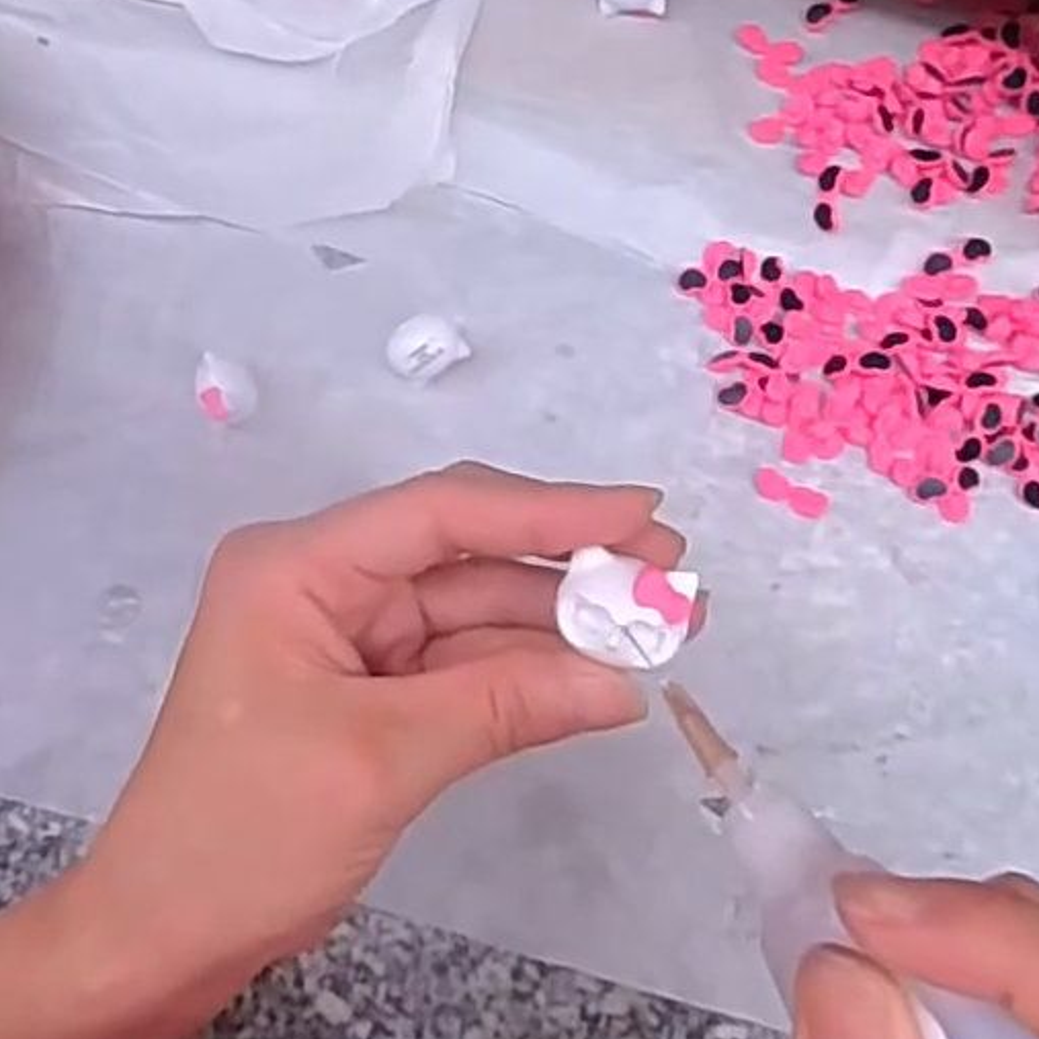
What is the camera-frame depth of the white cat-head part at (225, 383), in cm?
41.6
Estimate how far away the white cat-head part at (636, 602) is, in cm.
23.3
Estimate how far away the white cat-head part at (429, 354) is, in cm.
42.0
